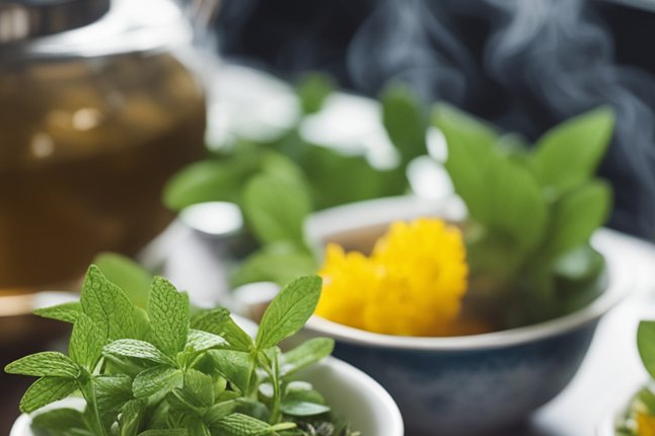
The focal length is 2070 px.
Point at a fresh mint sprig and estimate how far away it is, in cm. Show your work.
Location: (170, 375)
Edges: (27, 389), (329, 353)
Size in pixels = √((329 - 27)² + (389 - 353)²) = 304 px
Actual size ≈ 8.7 cm
Distance = focal length × actual size / size in pixels = 2070 × 8.7 / 304 = 59.2 cm
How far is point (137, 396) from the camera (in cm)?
58.2
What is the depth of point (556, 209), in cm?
72.7
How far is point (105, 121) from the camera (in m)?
0.74
